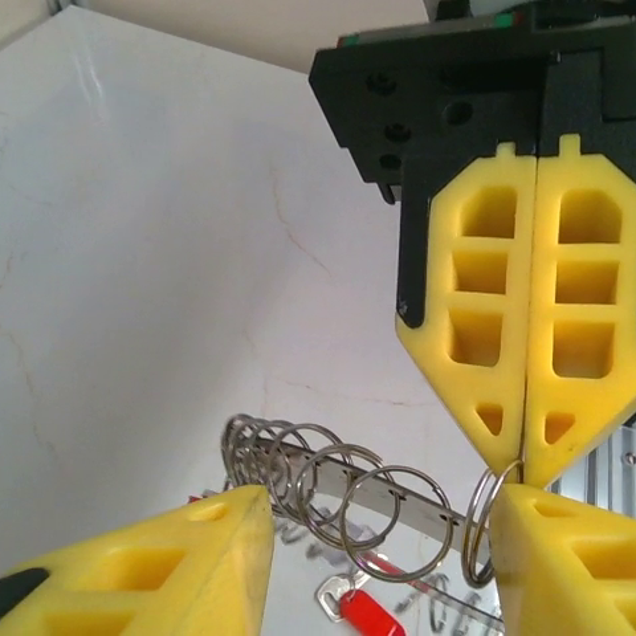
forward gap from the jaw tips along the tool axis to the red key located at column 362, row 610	6 inches
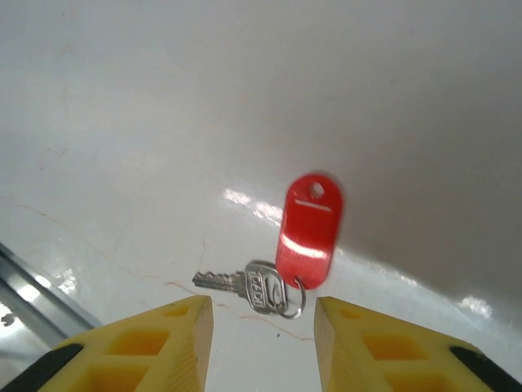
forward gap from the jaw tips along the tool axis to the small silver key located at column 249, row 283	2 inches
